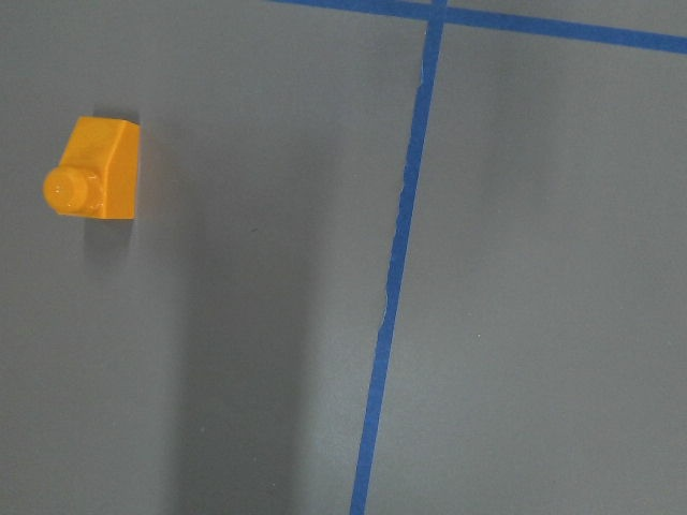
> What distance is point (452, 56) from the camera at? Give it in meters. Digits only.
0.315
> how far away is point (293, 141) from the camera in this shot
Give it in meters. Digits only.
0.325
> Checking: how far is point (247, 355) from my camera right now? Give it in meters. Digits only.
0.338
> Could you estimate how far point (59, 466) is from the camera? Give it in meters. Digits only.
0.353
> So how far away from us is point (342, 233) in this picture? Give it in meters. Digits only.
0.328
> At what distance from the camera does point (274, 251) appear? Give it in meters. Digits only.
0.331
